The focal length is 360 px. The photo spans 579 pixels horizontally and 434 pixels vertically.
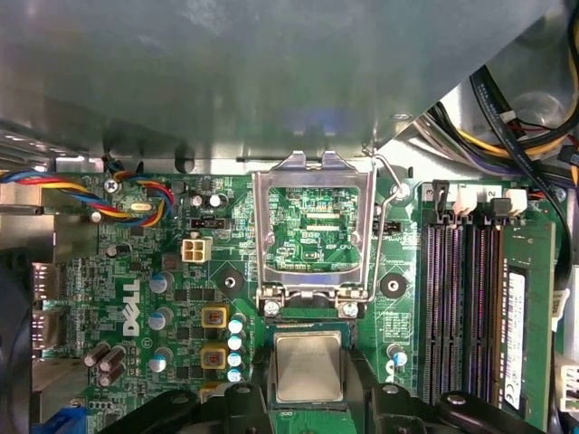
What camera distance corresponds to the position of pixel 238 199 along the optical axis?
0.167m

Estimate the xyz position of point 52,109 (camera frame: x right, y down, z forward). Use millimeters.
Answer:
(-65, -31, 97)

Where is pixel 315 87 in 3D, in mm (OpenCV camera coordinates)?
(5, -29, 77)

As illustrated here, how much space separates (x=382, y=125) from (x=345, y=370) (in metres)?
0.104

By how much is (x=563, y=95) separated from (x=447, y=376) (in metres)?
0.147

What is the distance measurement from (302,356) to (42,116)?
0.434 ft

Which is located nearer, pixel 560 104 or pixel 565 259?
pixel 565 259

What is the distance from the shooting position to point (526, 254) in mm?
139

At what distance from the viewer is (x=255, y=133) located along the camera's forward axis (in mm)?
120

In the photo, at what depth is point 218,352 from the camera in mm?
160

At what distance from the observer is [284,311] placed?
163 mm

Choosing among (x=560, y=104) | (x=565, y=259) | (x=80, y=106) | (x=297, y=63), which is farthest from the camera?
(x=560, y=104)

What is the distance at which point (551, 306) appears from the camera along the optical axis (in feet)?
0.420

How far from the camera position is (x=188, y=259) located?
0.512 feet

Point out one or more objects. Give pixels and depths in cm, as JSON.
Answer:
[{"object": "chip", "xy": [308, 364], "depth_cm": 15.9}, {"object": "green board", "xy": [186, 276], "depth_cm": 16.7}]

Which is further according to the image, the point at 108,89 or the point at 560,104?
the point at 560,104

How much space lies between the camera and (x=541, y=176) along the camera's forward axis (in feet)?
0.496

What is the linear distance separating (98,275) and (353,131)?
5.29 inches
